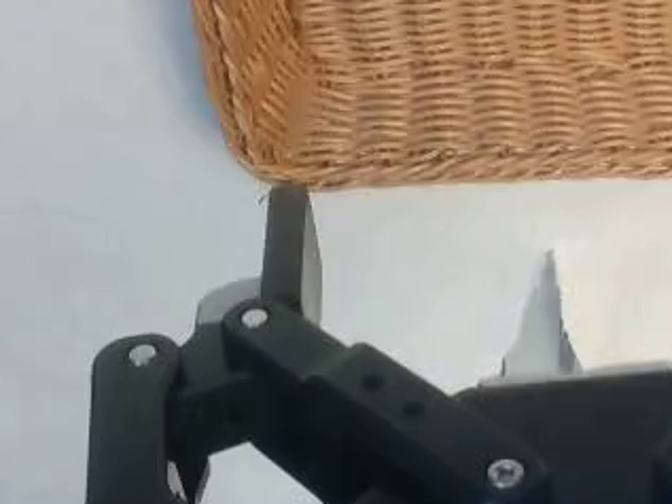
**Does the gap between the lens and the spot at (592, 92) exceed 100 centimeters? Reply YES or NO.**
NO

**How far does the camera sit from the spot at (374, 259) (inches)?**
27.4 inches

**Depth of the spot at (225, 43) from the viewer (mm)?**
537 millimeters

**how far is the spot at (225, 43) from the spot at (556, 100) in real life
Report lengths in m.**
0.158 meters

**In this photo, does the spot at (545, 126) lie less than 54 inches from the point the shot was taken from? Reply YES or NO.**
YES

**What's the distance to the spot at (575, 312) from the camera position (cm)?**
70.8 centimeters

